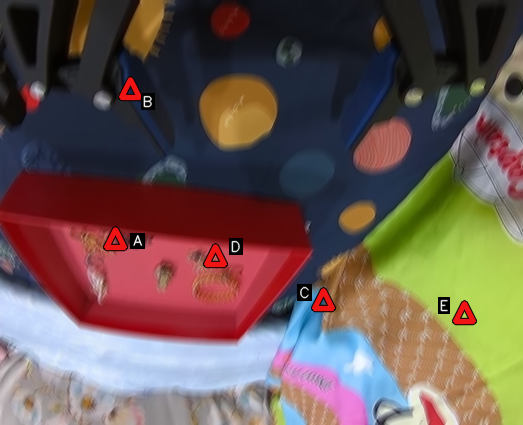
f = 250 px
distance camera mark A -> About 204 millimeters.
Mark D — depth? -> About 243 millimeters.
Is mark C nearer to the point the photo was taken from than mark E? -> No.
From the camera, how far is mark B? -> About 65 millimeters.
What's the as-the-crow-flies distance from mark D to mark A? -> About 99 millimeters.
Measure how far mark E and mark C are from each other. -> About 187 millimeters.
